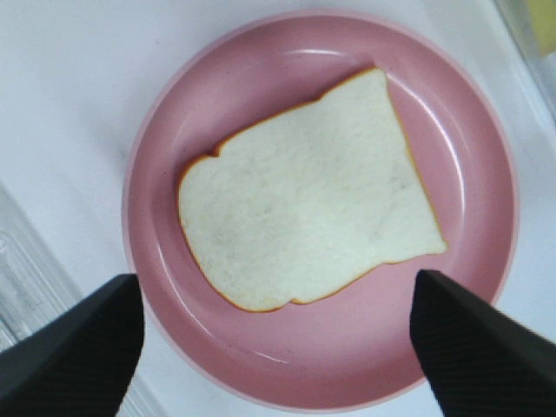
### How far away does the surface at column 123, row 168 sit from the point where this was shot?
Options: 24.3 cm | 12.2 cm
24.3 cm

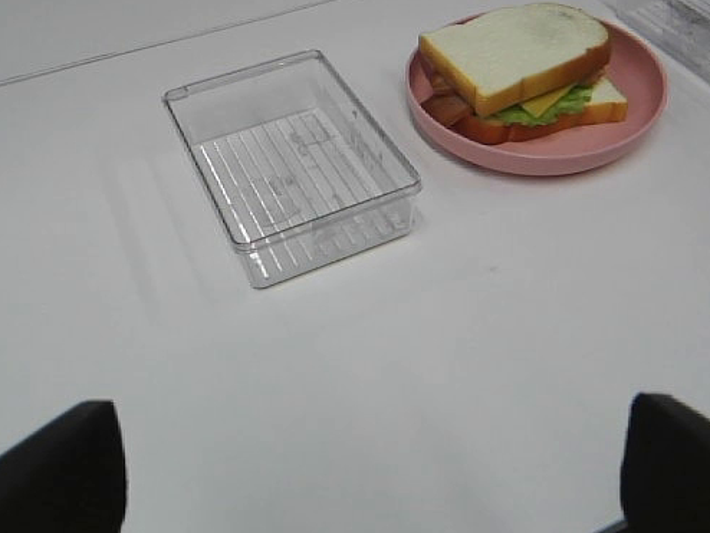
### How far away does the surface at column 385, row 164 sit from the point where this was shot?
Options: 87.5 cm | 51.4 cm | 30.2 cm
51.4 cm

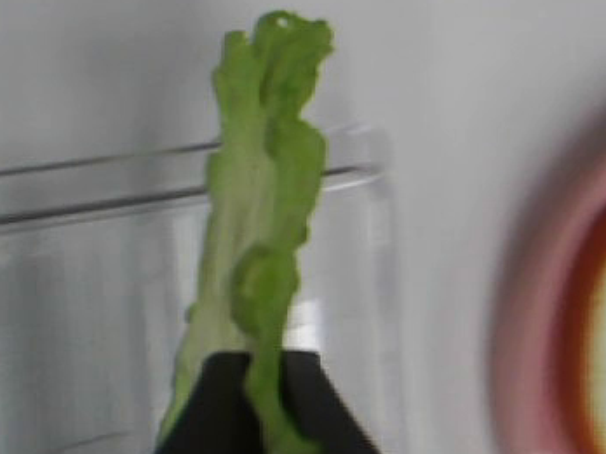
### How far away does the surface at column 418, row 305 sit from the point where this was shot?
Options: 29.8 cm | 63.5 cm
29.8 cm

